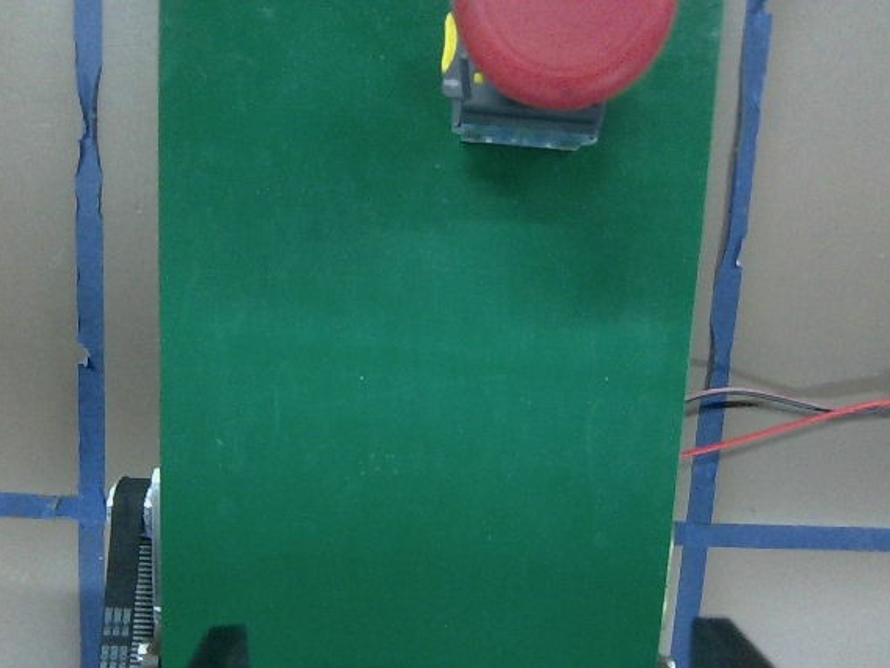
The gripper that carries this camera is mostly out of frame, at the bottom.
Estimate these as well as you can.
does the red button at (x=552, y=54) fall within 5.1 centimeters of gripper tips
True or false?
False.
